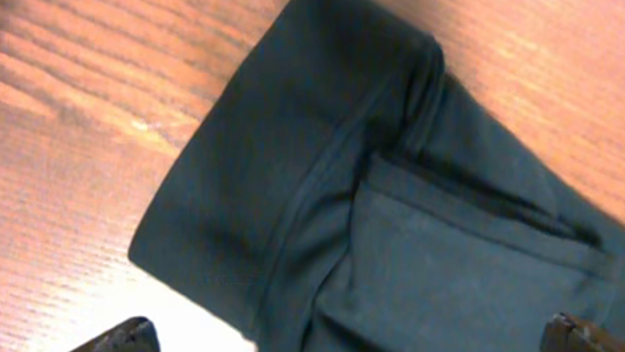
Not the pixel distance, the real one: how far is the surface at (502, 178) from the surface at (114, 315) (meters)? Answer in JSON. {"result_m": 0.218}
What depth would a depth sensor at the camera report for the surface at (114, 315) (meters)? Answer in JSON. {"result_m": 0.210}
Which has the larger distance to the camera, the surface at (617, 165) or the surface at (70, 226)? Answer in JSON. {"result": "surface at (617, 165)"}
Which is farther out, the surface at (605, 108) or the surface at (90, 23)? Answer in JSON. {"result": "surface at (605, 108)"}
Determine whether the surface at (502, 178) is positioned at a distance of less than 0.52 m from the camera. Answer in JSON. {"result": true}
